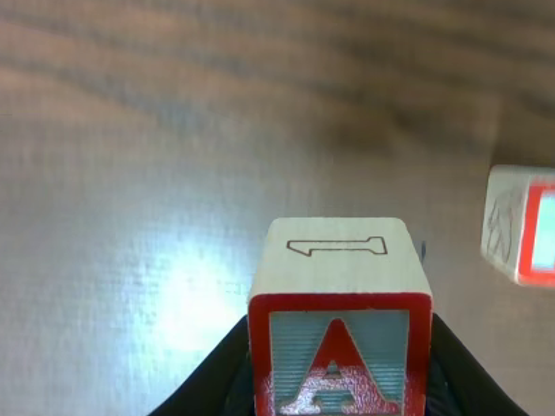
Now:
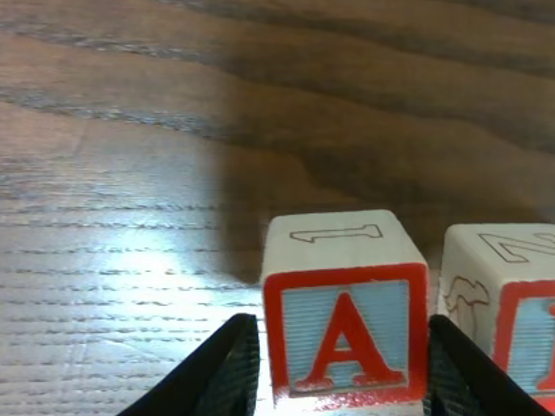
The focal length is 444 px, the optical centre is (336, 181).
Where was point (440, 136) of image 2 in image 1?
[485, 102]
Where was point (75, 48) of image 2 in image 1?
[250, 34]
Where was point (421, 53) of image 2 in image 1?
[473, 44]
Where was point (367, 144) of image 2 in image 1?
[435, 106]
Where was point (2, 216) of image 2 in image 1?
[187, 144]
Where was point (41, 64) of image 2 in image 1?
[228, 43]
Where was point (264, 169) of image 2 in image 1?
[363, 119]
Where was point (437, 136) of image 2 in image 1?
[483, 102]
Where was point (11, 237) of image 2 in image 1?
[191, 159]
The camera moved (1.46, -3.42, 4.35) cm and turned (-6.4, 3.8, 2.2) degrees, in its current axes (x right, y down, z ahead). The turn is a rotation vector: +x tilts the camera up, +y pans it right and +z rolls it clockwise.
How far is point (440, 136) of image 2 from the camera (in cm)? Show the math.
Match in image 1: (485, 102)
Lens distortion: small
Without the rotation = (485, 102) rotated by (6.4, -3.8, -2.2) degrees = (452, 46)
Shift in y = 46 - 136 = -90 px
Pixels from centre = 46 - 181 = -135 px
Depth = (focal length * move down - pixels from centre * move ahead) / shift = (444 * (-3.42) - (-135) * 4.35) / (-90) = (-1518.48 - (-587.25)) / (-90) = -931.23 / (-90) = 10.3 cm
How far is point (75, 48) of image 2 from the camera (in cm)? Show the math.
Match in image 1: (250, 34)
Lens distortion: small
Without the rotation = (250, 34) rotated by (6.4, -3.8, -2.2) degrees = (207, -22)
Shift in x = 207 - 75 = 132 px
Pixels from centre = 207 - 336 = -129 px
Depth = (focal length * move right - pixels from centre * move ahead) / shift = (444 * 1.46 - (-129) * 4.35) / 132 = (648.24 - (-561.15)) / 132 = 1209.39 / 132 = 9.2 cm
